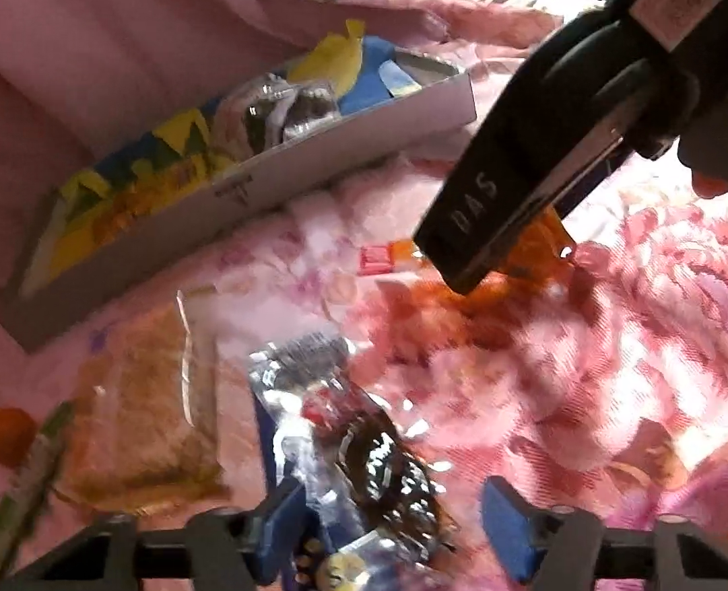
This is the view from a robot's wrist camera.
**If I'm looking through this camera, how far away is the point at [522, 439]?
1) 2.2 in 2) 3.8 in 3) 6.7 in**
3) 6.7 in

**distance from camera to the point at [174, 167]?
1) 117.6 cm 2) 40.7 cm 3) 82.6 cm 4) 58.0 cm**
2) 40.7 cm

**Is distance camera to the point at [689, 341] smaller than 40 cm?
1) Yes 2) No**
1) Yes

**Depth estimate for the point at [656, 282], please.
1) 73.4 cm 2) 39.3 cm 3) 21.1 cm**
3) 21.1 cm

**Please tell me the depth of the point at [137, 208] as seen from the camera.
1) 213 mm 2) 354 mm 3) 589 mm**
2) 354 mm

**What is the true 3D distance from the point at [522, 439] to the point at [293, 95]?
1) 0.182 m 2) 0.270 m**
2) 0.270 m

